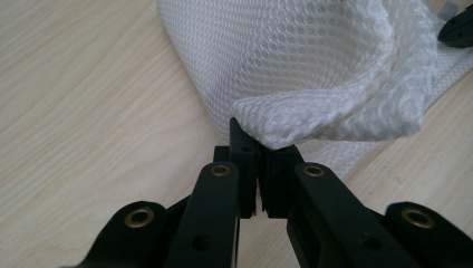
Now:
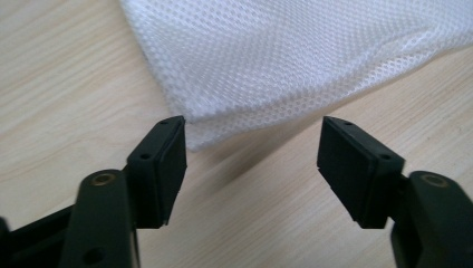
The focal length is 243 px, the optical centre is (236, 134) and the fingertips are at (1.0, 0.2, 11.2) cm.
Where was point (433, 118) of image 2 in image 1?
[371, 172]
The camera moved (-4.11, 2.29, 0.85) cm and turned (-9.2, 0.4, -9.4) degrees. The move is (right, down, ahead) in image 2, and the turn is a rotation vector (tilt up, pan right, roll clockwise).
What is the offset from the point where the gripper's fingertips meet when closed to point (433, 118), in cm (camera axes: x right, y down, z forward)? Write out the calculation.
Same point in image 1: (371, 172)
Lens distortion: small
Corrected for the turn = (371, 172) rotated by (9.2, -0.4, 9.4) degrees = (362, 154)
Shift in x = 362 - 433 = -71 px
Pixels from centre = 362 - 236 = 126 px
Depth = (focal length × move right - pixels from centre × move ahead) / shift = (243 × (-4.11) - 126 × 0.85) / (-71) = (-998.73 - 107.1) / (-71) = -1105.83 / (-71) = 15.6 cm
Right of the camera ≈ 12.8 cm
Down from the camera ≈ -1.0 cm
From the fingertips = (right, down, depth) - fingertips = (12.8, -1.0, 15.6) - (1.0, 0.2, 11.2) = (11.8, -1.2, 4.4) cm
Between the fingers? no
